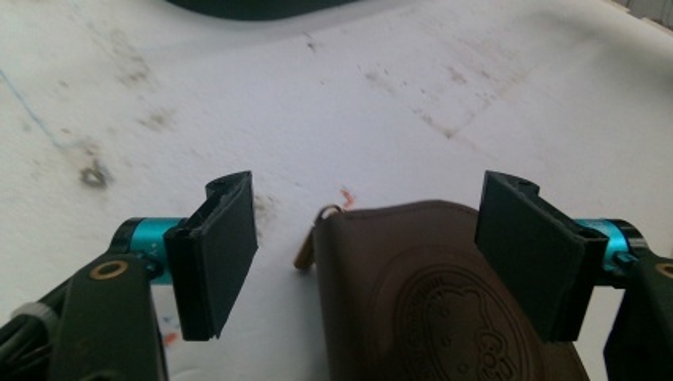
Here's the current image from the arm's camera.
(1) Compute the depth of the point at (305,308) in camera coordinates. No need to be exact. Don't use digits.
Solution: fourteen centimetres
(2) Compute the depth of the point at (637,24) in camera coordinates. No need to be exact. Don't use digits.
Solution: forty-six centimetres
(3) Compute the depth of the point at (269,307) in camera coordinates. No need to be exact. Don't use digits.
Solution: fourteen centimetres
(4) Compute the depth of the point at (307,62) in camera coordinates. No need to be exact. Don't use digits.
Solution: twenty-four centimetres
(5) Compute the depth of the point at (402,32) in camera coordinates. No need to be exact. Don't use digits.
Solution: thirty centimetres
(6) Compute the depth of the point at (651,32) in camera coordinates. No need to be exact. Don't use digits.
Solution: forty-five centimetres
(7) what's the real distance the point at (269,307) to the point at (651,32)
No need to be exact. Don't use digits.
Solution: fifty-nine centimetres
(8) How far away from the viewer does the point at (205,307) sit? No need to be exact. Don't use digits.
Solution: seven centimetres
